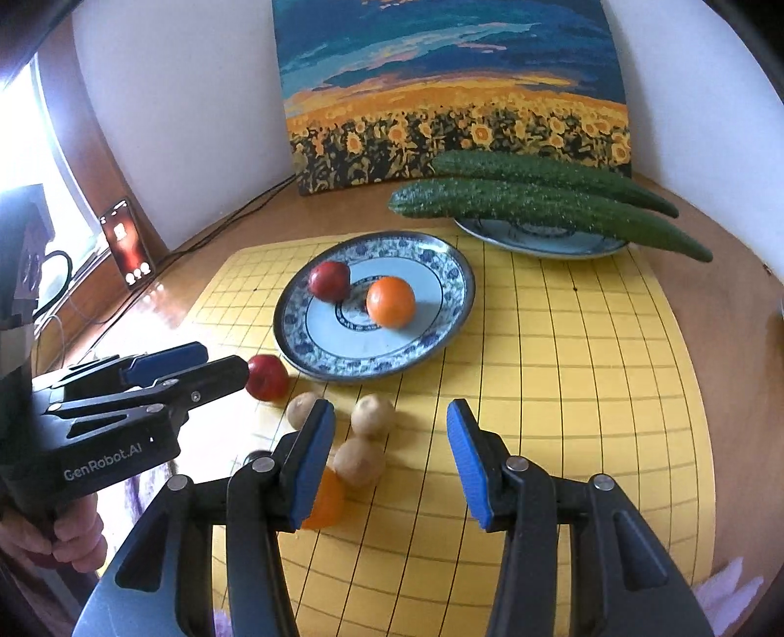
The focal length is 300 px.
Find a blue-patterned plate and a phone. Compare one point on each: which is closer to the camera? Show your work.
Blue-patterned plate: at (330, 341), depth ≈ 20.4 cm
Phone: at (142, 266), depth ≈ 38.9 cm
Depths: 20.4 < 38.9
Answer: blue-patterned plate
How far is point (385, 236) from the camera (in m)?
0.257
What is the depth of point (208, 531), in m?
0.058
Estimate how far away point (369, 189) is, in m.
0.380
